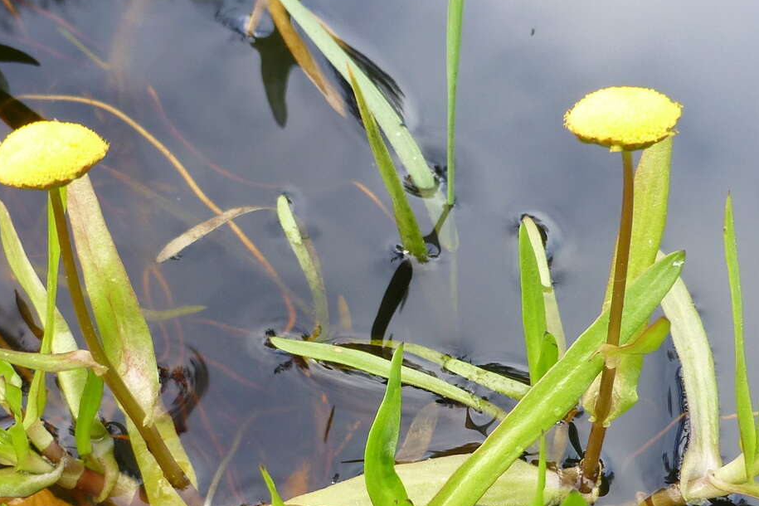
Quick one: depth of the yellow disc floret at (625, 117), in inches? Return JSON.
Answer:
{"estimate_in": 4}
Is the camera closer to the spot at (576, 282) than to the plant stem at (612, 322)? Return JSON.
Answer:
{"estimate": false}
Find the distance between the spot at (465, 183) and the camera. In inches, please. Return JSON.
Answer:
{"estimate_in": 6}
